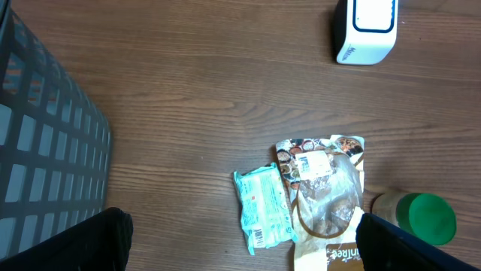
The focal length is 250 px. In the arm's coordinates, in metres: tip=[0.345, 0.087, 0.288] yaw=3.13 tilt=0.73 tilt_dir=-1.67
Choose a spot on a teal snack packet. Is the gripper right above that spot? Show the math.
Teal snack packet: pixel (266, 224)
Going straight down, the gripper lands at: (224, 208)
Gap right in the image: about 0.062 m
Gap up in the image: about -0.021 m
Image right, in the arm's axes = (cos(yaw), sin(yaw)) = (cos(3.13), sin(3.13)) = (-1.000, 0.012)
Image up, in the arm's axes = (-sin(yaw), cos(yaw)) = (-0.012, -1.000)
Move = gap right * image right + gap up * image up = 0.062 * (-1.000, 0.012) + (-0.021) * (-0.012, -1.000) = (-0.062, 0.022) m
Goal = tip + move = (0.345, 0.087) + (-0.062, 0.022) = (0.283, 0.109) m
Distance to move = sqrt((-0.062)^2 + 0.022^2) = 0.066 m
Lined up (within 0.02 m)? 0.066 >= 0.02, so no
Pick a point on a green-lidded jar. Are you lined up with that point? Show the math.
Green-lidded jar: pixel (419, 211)
Going straight down, the gripper lands at: (224, 208)
Gap right in the image: about 0.255 m
Gap up in the image: about 0.000 m
Image right, in the arm's axes = (cos(yaw), sin(yaw)) = (cos(3.13), sin(3.13)) = (-1.000, 0.012)
Image up, in the arm's axes = (-sin(yaw), cos(yaw)) = (-0.012, -1.000)
Move = gap right * image right + gap up * image up = 0.255 * (-1.000, 0.012) + 0.000 * (-0.012, -1.000) = (-0.255, 0.003) m
Goal = tip + move = (0.345, 0.087) + (-0.255, 0.003) = (0.090, 0.090) m
Distance to move = sqrt((-0.255)^2 + 0.003^2) = 0.255 m
Lined up (within 0.02 m)? 0.255 >= 0.02, so no
